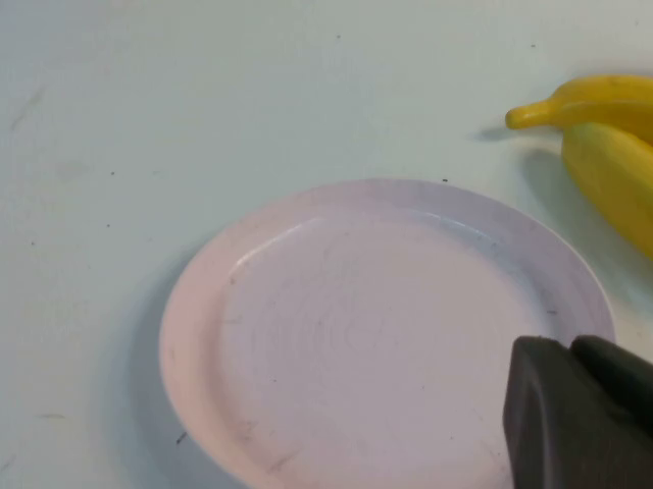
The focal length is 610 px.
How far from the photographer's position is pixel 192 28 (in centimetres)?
54.7

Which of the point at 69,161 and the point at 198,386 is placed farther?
the point at 69,161

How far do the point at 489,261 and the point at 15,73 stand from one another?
422 millimetres

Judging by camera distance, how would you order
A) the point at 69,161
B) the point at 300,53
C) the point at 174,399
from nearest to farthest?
the point at 174,399
the point at 69,161
the point at 300,53

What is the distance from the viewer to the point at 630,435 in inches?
3.13

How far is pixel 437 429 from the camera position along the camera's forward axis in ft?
0.77

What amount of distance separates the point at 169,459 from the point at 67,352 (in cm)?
8.0

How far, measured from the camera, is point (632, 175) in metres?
0.29

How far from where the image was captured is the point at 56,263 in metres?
0.33

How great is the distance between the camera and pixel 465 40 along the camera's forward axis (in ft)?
1.58

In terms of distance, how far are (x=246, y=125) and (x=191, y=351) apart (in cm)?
19.9

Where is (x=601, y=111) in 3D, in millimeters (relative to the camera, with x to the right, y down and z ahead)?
(160, -81, 358)

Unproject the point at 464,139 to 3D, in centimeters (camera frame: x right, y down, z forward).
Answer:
(8.8, -7.1, 38.3)

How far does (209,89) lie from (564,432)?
0.42m

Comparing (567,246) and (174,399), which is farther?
(567,246)

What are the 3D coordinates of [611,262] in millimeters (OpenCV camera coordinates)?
(137, 5, 294)

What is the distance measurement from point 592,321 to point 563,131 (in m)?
0.17

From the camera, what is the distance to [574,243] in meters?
0.31

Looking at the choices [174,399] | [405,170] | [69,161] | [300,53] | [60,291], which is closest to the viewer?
[174,399]

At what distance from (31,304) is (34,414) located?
69mm

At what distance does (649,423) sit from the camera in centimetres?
8.1

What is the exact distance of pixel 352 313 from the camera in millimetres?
281

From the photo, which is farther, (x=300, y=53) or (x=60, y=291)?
(x=300, y=53)
